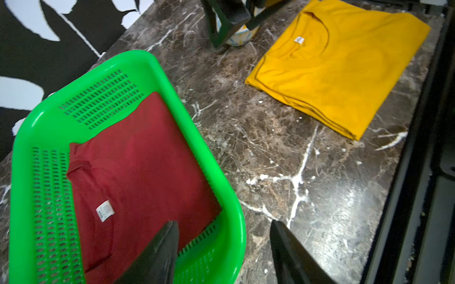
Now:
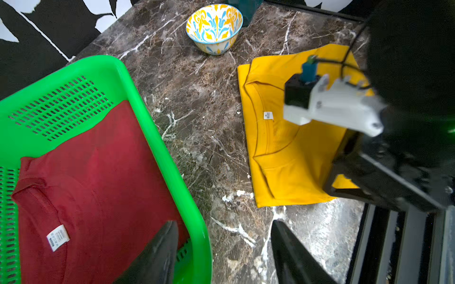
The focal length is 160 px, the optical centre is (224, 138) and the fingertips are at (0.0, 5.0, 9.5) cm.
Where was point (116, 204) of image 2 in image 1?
[152, 185]
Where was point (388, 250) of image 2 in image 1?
[412, 233]
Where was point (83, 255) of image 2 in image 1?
[126, 226]
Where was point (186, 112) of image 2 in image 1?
[209, 102]
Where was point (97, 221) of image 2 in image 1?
[136, 199]
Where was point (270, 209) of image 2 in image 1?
[293, 192]
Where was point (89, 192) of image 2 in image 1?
[128, 174]
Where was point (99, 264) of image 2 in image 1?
[140, 234]
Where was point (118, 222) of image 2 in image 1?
[155, 200]
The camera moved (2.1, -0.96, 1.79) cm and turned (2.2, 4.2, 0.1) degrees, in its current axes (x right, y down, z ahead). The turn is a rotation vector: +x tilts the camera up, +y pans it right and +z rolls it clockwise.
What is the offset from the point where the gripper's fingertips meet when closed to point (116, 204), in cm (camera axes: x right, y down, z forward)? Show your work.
Match in image 1: (152, 185)
Lens distortion: small
With the camera's turn undone = (152, 185) rotated by (-2.2, -4.2, -0.1) degrees = (136, 194)
Parallax in x = 136 - 116 = 20 px
Pixels from centre = 136 - 224 = -88 px
Depth = (focal length * move right - pixels from centre * move ahead) / parallax = (160 * 2.1 - (-88) * 1.79) / 20 = (336 - (-157.52)) / 20 = 493.52 / 20 = 24.7 cm
Right of the camera ~ -16.7 cm
Down from the camera ~ 9.7 cm
Offset = (right, down, depth) - fingertips = (-16.7, 9.7, 24.7) - (0.0, 5.0, 9.5) = (-16.7, 4.7, 15.2) cm
Between the fingers? no
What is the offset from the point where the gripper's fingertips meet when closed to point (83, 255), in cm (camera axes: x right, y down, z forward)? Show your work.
Match in image 1: (126, 226)
Lens distortion: small
With the camera's turn undone = (126, 226) rotated by (-2.2, -4.2, -0.1) degrees = (107, 239)
Parallax in x = 107 - 83 = 24 px
Pixels from centre = 107 - 224 = -117 px
Depth = (focal length * move right - pixels from centre * move ahead) / parallax = (160 * 2.1 - (-117) * 1.79) / 24 = (336 - (-209.43)) / 24 = 545.43 / 24 = 22.7 cm
Right of the camera ~ -20.1 cm
Down from the camera ~ 15.7 cm
Offset = (right, down, depth) - fingertips = (-20.1, 15.7, 22.7) - (0.0, 5.0, 9.5) = (-20.1, 10.7, 13.2) cm
Between the fingers? no
